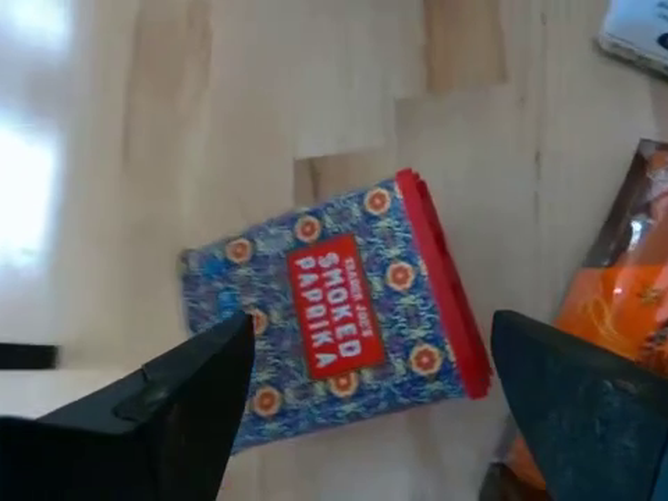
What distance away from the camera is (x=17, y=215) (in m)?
0.231

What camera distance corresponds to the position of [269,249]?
0.135m

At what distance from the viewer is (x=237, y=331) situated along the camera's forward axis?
0.306 feet

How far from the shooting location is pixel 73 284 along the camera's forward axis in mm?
210

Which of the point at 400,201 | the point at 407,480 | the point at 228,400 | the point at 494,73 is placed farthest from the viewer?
the point at 494,73

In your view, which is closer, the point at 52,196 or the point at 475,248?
the point at 475,248

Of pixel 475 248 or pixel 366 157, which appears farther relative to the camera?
pixel 366 157

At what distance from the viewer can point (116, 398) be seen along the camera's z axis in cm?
6.4

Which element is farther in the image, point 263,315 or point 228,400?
point 263,315

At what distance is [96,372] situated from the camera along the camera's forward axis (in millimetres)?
195

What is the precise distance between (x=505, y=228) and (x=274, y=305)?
8.7 cm

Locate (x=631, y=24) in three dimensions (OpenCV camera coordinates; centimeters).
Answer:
(9.5, -7.3, 14.5)

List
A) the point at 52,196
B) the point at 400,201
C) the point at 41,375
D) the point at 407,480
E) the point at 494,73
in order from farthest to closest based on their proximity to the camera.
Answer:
the point at 52,196
the point at 41,375
the point at 494,73
the point at 407,480
the point at 400,201

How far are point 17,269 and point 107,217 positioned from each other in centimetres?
5.8

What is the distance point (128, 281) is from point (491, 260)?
15.4 centimetres

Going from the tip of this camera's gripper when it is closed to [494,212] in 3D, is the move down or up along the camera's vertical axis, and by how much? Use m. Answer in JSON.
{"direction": "up", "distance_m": 0.034}

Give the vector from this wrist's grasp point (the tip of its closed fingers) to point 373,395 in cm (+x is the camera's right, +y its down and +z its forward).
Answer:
(0.2, 1.8, 0.7)

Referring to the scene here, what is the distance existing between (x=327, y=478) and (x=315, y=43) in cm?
17.9

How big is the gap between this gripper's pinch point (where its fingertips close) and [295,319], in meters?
0.025

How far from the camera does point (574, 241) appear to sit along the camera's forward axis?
0.153 meters

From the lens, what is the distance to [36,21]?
0.264m

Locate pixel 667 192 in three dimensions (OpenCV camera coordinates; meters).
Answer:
(0.098, -0.017, 0.133)

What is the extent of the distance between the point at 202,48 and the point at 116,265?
114mm

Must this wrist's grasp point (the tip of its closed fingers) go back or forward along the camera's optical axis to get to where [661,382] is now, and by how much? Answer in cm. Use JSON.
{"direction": "back", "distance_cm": 4.0}

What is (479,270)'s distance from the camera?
0.159 meters

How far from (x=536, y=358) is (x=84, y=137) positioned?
23.5 centimetres

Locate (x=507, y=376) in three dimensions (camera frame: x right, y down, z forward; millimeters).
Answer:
(38, 27, 98)
